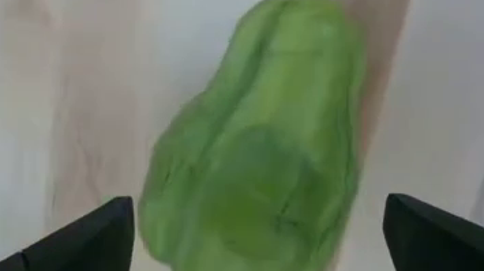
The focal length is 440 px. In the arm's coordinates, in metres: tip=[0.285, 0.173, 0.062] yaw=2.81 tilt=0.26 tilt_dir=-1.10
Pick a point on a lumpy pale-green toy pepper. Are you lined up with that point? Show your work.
Lumpy pale-green toy pepper: at (258, 173)
Where the gripper would land: (264, 199)
Error right in the picture: about -0.001 m
Error up in the picture: about 0.007 m
Picture right, in the arm's axes = (cos(yaw), sin(yaw)) = (cos(2.81), sin(2.81)) = (-0.946, 0.326)
Picture up, in the arm's axes = (-sin(yaw), cos(yaw)) = (-0.326, -0.946)
Move = error right * picture right + error up * picture up = -0.001 * (-0.946, 0.326) + 0.007 * (-0.326, -0.946) = (-0.001, -0.007) m
New position = tip + move = (0.285, 0.173) + (-0.001, -0.007) = (0.284, 0.166) m
Length of the move = sqrt((-0.001)^2 + (-0.007)^2) = 0.007 m
Lined up (within 0.02 m)? 0.007 < 0.02, so yes
